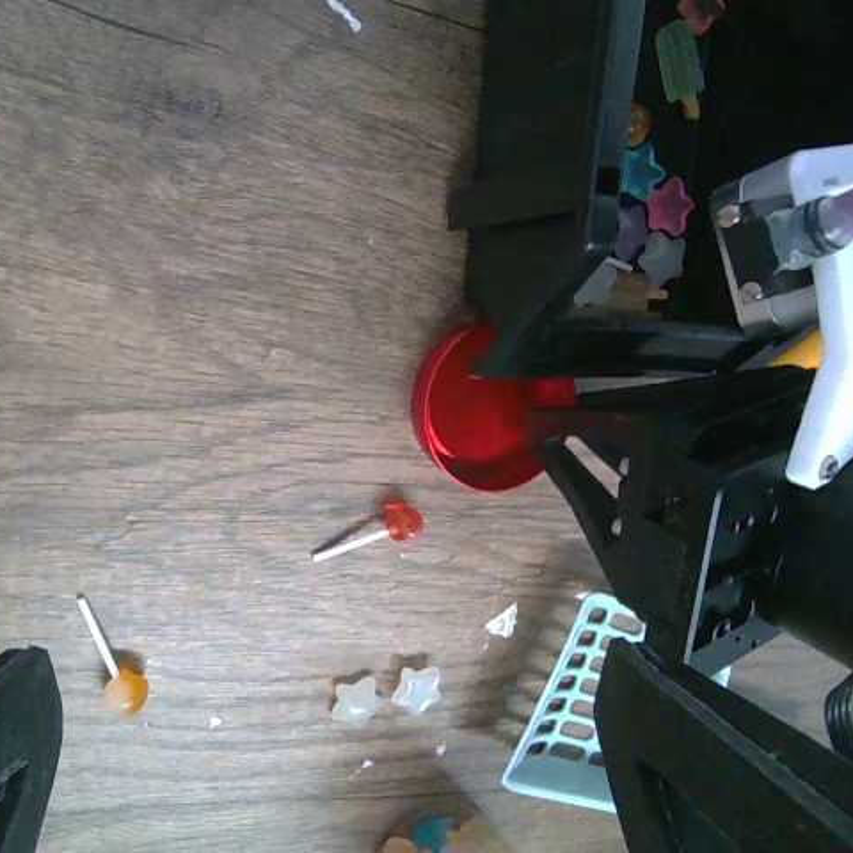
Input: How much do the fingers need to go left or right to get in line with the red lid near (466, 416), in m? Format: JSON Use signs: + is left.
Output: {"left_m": -0.052}
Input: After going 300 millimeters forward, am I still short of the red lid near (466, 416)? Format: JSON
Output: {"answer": false}
